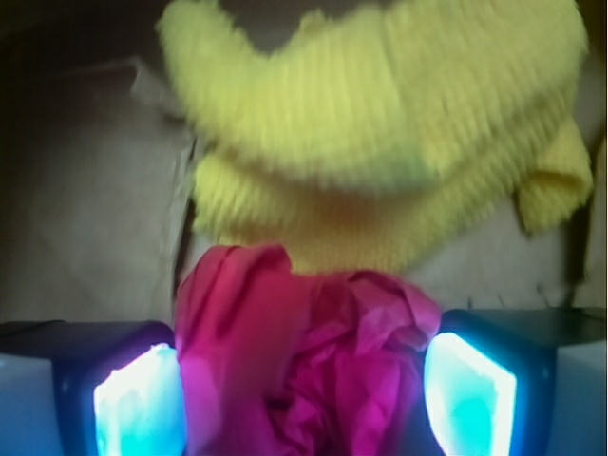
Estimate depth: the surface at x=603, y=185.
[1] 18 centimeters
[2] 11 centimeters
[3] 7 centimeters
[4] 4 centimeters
[3]
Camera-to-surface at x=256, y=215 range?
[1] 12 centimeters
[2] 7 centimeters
[2]
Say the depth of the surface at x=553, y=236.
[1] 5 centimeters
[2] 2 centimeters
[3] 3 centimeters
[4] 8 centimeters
[4]
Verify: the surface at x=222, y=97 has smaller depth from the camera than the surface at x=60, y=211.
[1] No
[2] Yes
[2]
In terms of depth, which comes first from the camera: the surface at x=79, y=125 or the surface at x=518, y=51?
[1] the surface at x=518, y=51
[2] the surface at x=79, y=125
[1]
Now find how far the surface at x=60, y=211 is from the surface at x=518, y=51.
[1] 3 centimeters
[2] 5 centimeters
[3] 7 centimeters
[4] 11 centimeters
[4]
